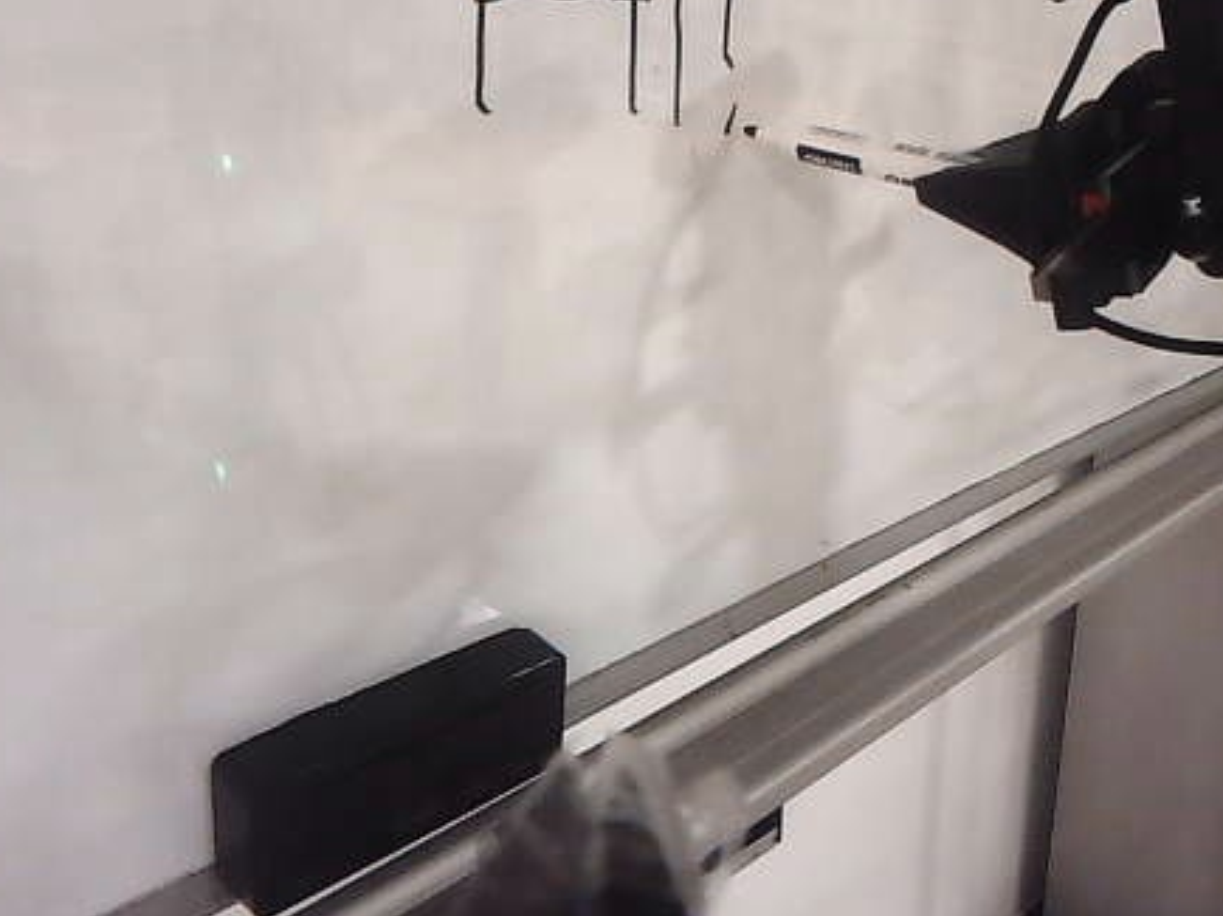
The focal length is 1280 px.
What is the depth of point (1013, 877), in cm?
156.3
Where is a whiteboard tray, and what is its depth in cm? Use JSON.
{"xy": [1049, 556], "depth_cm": 72.4}
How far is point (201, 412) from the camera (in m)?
0.374
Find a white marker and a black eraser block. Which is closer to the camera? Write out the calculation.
White marker: pixel (877, 156), depth ~ 47.9 cm
Black eraser block: pixel (390, 762), depth ~ 42.6 cm
Depths: 42.6 < 47.9
Closer: black eraser block
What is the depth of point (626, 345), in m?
0.492
